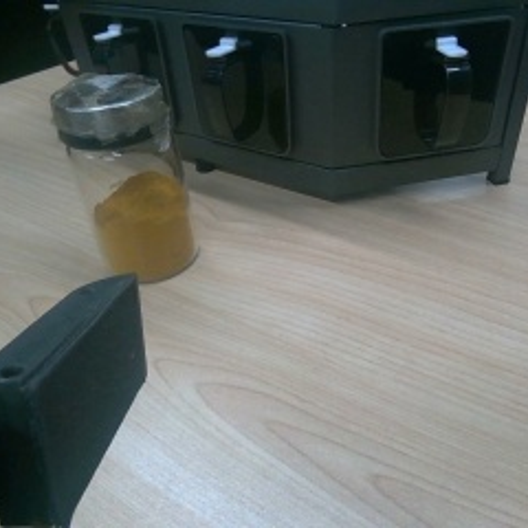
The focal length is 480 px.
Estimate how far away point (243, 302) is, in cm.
27.3
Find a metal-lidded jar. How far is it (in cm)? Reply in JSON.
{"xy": [113, 122], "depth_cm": 22.8}
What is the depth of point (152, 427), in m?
0.211
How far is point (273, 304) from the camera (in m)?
0.271
